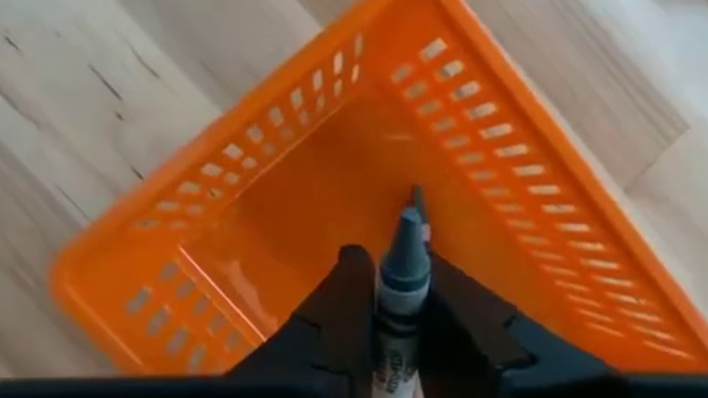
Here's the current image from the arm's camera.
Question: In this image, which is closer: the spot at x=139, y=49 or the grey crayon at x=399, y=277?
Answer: The grey crayon at x=399, y=277

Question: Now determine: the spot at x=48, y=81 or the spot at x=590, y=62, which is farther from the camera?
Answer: The spot at x=590, y=62

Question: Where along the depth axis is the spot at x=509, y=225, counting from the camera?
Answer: 175 mm

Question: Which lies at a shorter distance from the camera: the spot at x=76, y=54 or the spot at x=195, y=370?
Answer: The spot at x=195, y=370

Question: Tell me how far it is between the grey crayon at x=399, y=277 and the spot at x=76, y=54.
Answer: 133 mm

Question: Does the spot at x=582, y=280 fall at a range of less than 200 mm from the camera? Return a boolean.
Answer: True

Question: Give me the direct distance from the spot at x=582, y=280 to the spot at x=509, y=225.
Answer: 28 mm

